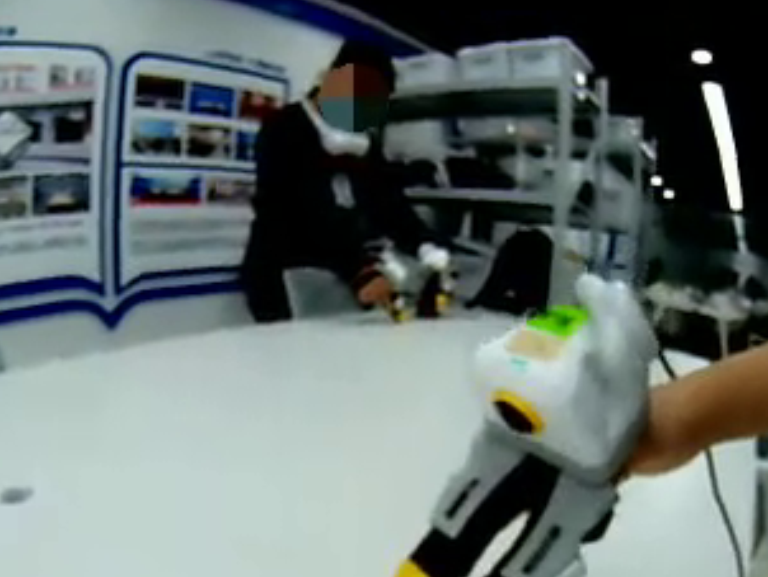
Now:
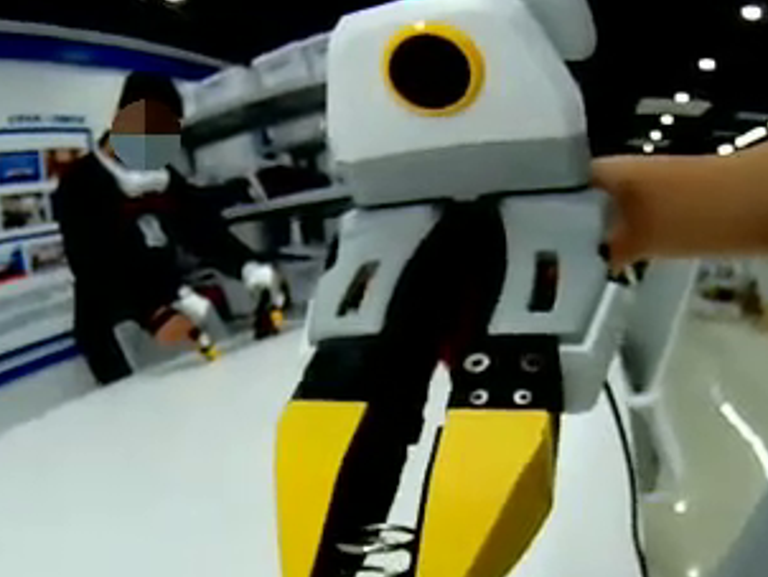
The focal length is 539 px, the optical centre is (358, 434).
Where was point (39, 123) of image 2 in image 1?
[239, 63]
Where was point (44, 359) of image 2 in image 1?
[202, 286]
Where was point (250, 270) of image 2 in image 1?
[426, 251]
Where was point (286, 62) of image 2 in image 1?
[490, 60]
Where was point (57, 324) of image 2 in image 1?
[223, 256]
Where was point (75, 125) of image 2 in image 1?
[274, 74]
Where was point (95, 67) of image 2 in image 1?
[301, 22]
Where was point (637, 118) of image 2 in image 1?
out of view
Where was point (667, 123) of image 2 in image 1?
out of view
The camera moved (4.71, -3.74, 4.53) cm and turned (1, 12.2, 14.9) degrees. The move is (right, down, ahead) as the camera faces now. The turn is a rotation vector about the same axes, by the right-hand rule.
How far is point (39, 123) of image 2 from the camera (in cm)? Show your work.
Same point in image 1: (239, 63)
Lens distortion: too large to triangulate
Depth by eye ≈ 194.5 cm
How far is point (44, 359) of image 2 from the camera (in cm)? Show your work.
Same point in image 1: (202, 286)
Lens distortion: too large to triangulate
Depth by eye ≈ 220.5 cm
